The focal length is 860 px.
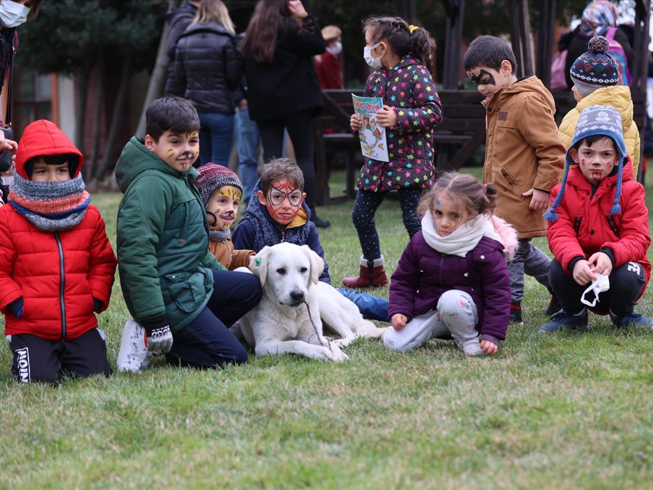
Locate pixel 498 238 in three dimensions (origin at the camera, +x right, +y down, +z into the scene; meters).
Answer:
(0.88, -0.04, 4.45)

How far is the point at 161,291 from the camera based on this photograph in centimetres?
415

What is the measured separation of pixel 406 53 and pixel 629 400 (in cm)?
335

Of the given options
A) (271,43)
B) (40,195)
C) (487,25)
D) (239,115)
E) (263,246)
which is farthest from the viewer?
(487,25)

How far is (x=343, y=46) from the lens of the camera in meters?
19.6

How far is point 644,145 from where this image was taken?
1262 centimetres

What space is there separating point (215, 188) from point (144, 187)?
0.84 metres

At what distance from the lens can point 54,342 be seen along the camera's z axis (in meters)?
4.21

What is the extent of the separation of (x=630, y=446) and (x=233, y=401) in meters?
1.61

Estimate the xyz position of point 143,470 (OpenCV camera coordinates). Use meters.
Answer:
(-0.64, 0.78, 2.99)

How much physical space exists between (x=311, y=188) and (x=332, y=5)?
9.45 m

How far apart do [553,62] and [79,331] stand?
402 inches

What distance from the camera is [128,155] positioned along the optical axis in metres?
4.34

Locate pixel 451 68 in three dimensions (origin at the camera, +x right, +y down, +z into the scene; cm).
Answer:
(169, -240, 1176)

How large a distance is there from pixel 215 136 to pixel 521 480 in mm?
7098

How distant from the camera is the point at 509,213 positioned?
5.20m

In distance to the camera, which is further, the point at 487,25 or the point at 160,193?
the point at 487,25

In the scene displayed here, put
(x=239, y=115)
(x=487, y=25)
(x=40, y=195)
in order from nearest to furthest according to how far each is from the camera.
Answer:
1. (x=40, y=195)
2. (x=239, y=115)
3. (x=487, y=25)

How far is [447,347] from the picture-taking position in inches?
177

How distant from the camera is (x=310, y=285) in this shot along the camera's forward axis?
459 cm

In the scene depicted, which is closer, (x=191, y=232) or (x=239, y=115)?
(x=191, y=232)

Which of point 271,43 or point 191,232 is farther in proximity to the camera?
point 271,43

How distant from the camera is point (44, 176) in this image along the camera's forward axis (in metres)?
4.20
